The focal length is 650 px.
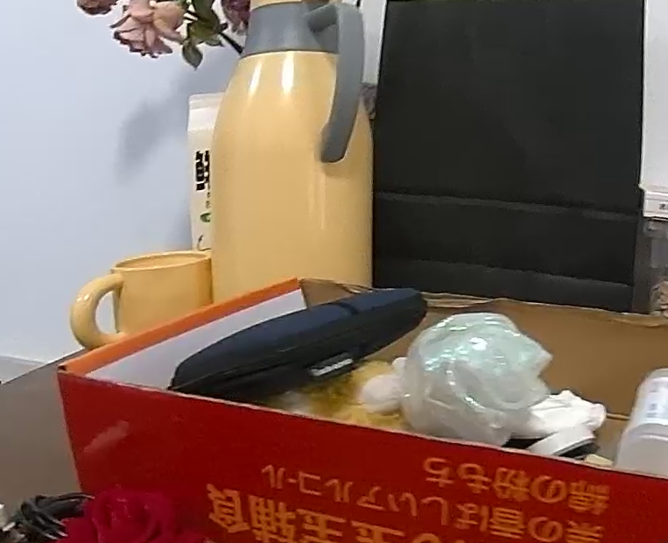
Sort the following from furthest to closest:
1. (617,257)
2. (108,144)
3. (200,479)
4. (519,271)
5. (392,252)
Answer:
(108,144) → (392,252) → (519,271) → (617,257) → (200,479)

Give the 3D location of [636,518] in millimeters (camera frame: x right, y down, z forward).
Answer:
(90, 72, 169)

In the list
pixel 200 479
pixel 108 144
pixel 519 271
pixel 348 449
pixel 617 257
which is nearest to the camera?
pixel 348 449

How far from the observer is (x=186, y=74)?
33.95 inches

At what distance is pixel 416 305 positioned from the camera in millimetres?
339

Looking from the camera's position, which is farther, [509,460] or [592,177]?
[592,177]

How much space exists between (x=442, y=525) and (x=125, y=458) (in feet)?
0.472

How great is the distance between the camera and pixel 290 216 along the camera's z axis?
1.691 ft

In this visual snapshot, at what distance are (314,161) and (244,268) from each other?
10.2 cm

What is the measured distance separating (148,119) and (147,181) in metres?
0.090

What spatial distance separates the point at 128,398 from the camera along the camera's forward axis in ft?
0.840

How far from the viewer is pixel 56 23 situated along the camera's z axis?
3.182 feet

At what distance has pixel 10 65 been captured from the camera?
3.403ft

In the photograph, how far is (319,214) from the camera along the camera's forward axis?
1.699 feet

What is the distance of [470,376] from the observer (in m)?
0.256

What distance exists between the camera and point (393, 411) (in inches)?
11.72

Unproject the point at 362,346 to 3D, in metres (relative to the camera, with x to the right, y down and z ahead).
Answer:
(0.013, 0.035, 0.301)

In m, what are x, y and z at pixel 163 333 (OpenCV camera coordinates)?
(-0.094, 0.030, 0.349)

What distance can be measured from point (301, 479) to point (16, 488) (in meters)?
0.196

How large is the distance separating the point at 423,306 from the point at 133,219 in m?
0.695

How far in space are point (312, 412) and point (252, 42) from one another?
368 mm

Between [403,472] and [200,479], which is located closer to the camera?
[403,472]

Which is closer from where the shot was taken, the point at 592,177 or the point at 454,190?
the point at 592,177
